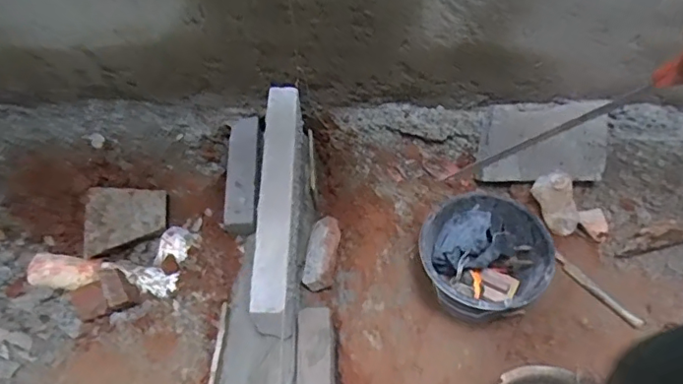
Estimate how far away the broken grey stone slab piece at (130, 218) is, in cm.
143.5
